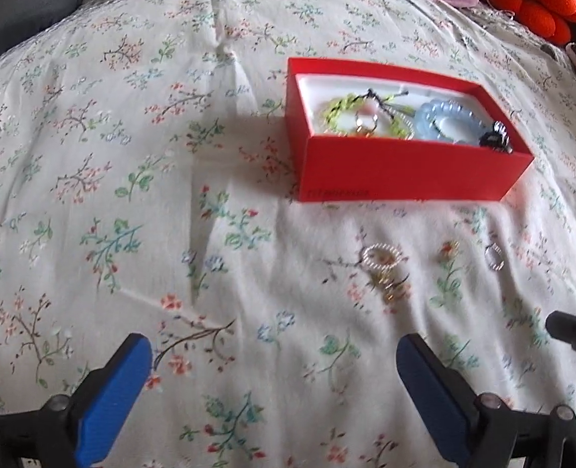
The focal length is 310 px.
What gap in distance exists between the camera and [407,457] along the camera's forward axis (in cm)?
11.8

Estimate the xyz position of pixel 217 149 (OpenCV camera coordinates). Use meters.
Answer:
(-0.051, -0.061, 0.215)

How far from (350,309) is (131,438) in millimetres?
137

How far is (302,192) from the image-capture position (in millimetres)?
193

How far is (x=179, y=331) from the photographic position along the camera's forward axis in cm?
14.8

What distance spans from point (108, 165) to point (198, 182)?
81 millimetres

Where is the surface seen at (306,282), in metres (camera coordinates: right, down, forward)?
(0.011, 0.027, 0.170)

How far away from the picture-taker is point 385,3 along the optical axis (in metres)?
0.36

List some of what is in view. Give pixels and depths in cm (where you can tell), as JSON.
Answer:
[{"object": "red box", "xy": [406, 172], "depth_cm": 18.3}, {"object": "pearl ring", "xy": [380, 255]}, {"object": "silver ring", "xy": [493, 258]}]

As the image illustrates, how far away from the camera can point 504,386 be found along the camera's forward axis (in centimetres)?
14.1

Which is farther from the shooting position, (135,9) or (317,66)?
(135,9)

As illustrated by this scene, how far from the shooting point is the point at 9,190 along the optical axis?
0.686 ft

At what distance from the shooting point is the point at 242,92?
25.0cm

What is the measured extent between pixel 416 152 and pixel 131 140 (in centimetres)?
20.9

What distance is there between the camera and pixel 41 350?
0.13 metres

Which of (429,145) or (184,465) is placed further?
(429,145)

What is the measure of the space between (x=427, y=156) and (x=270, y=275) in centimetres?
11.8

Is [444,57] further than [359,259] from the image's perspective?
Yes
